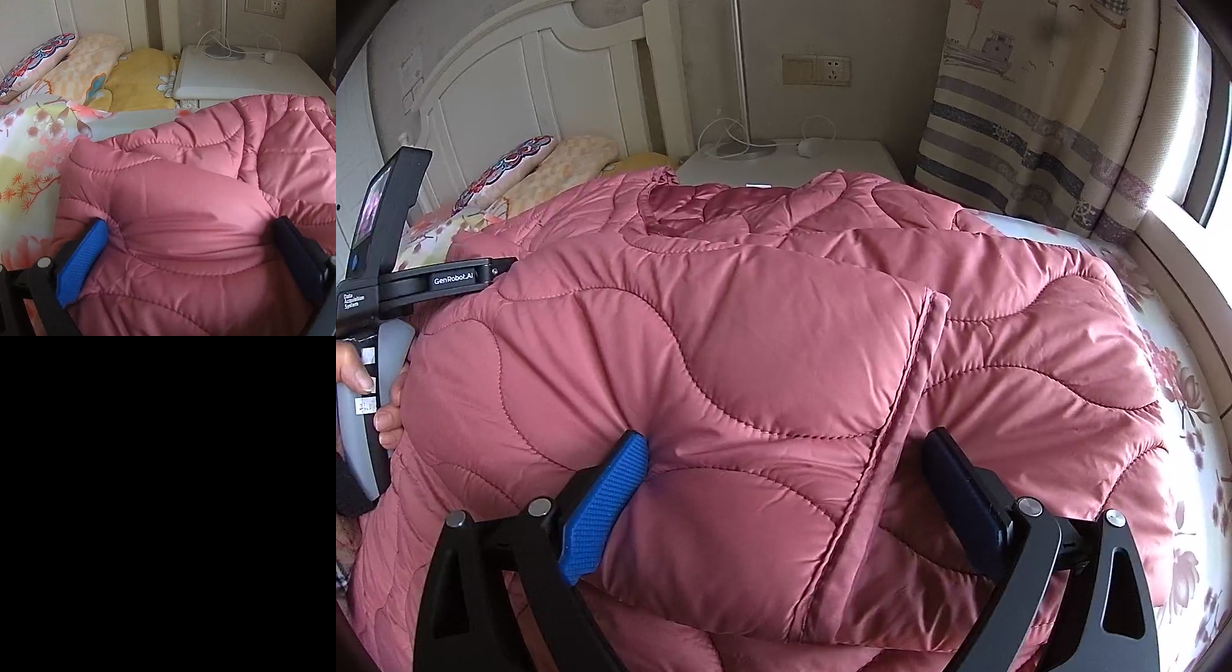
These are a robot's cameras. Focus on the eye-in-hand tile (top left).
I want to know how far pixel column 158, row 300 is from the camera. -> approx. 3.0 in
What's the distance to pixel column 320, row 121 from the camera position? -> approx. 5.4 in
What distance separates pixel column 238, row 229 from the camera? -> approx. 3.6 in
Distance between the white nightstand located at column 240, row 74 and pixel column 148, row 24 please -> approx. 16.8 in
what depth is the white nightstand located at column 240, row 74 at -> approx. 20.8 in
